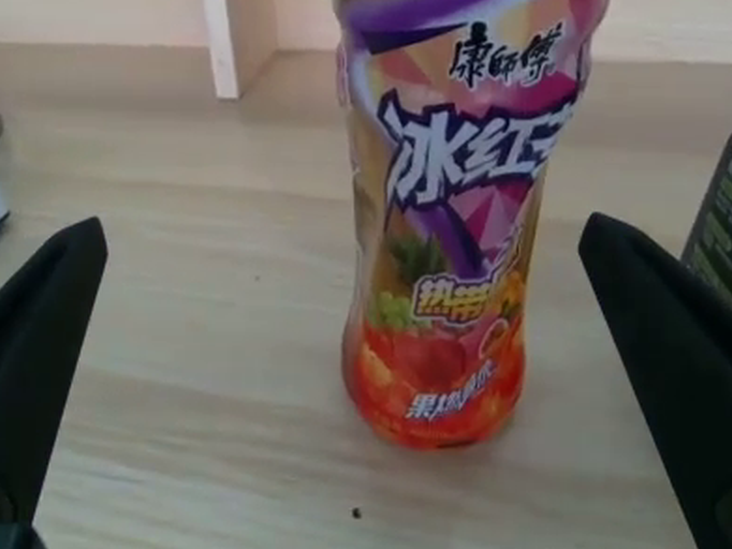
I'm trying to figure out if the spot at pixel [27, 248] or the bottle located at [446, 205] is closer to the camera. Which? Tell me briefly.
Going with the bottle located at [446, 205].
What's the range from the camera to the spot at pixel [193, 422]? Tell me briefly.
Maybe 23.1 cm.
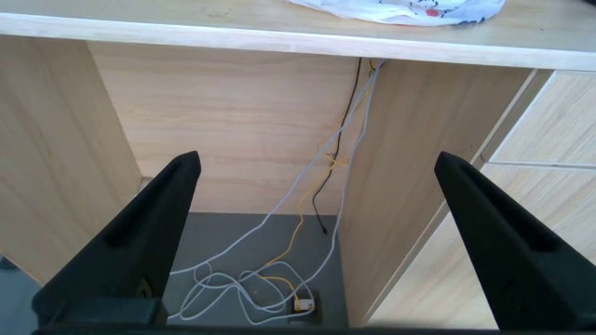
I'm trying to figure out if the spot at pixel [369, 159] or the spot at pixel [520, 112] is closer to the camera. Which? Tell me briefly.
Going with the spot at pixel [520, 112].
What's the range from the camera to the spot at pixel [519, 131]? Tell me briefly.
Maybe 35.8 cm.
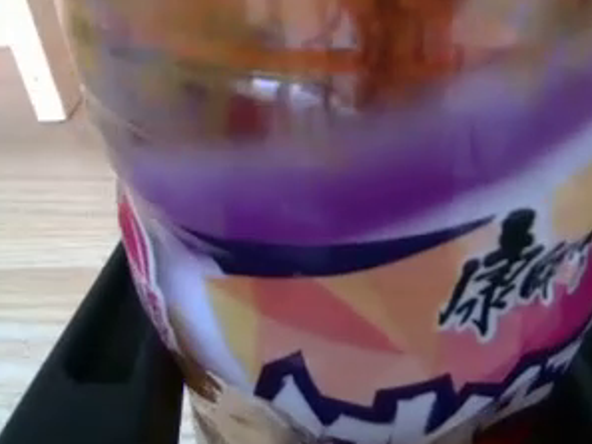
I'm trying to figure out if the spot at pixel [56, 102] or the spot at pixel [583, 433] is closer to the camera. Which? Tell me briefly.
Going with the spot at pixel [583, 433].
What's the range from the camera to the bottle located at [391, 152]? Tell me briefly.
Maybe 5.5 cm.
